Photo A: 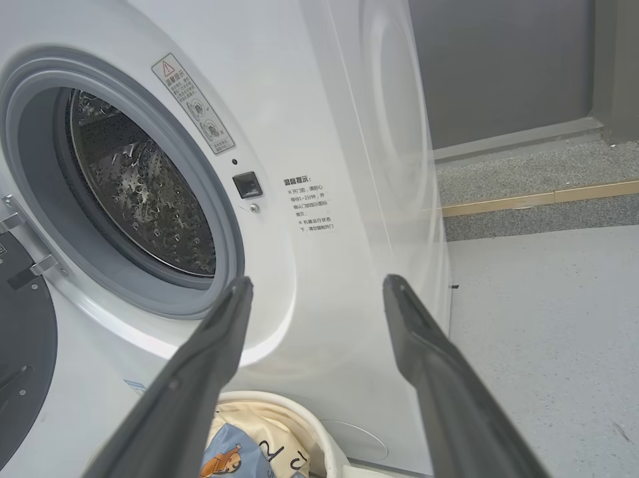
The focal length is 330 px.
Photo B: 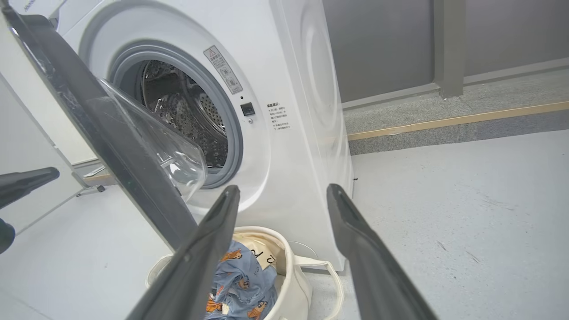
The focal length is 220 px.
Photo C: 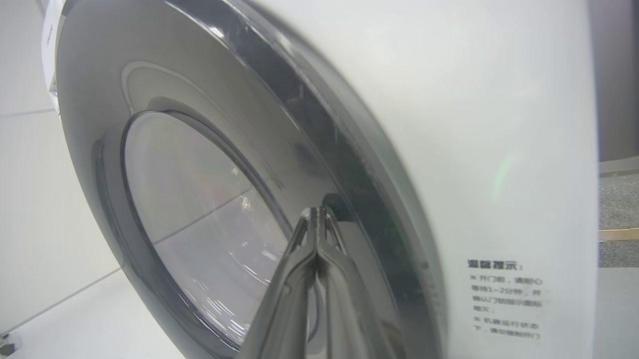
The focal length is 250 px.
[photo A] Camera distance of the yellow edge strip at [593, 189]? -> 76.3 centimetres
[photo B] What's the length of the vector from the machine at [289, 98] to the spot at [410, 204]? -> 60.6 centimetres
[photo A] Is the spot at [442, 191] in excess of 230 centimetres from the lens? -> no
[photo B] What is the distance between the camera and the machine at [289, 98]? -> 35.0 centimetres
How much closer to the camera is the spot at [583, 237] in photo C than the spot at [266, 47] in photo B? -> 22.7 centimetres
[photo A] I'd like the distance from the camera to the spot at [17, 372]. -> 43.6 centimetres
